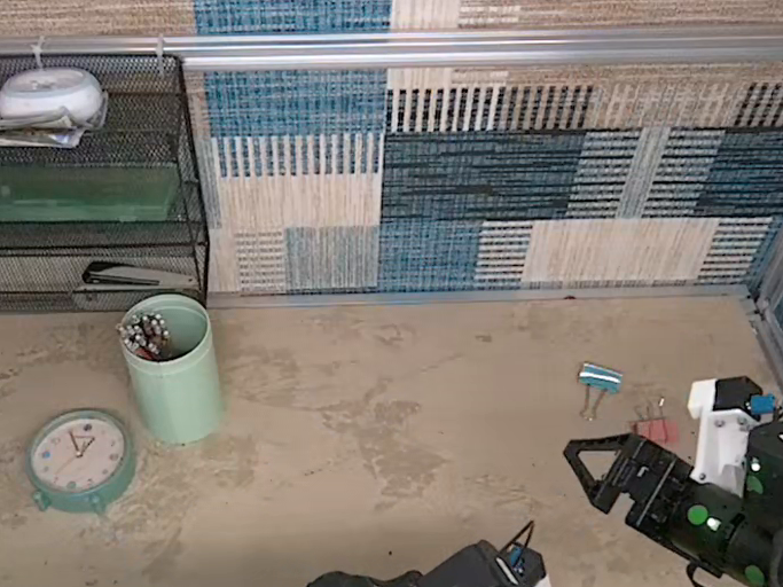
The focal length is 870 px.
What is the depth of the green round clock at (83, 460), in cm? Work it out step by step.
Real span: about 12.9 cm
Edge pixels: (28, 460), (138, 460)
Span in pixels = 138 - 28 = 110 px
Distance from the camera = focal length * real span / span in pixels = 870 * 12.9 / 110 = 102.0 cm
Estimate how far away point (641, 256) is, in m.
1.233
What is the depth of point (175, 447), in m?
1.070
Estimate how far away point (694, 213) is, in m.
1.179
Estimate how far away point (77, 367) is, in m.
1.163
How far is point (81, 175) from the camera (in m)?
1.088
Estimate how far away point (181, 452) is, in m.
1.069
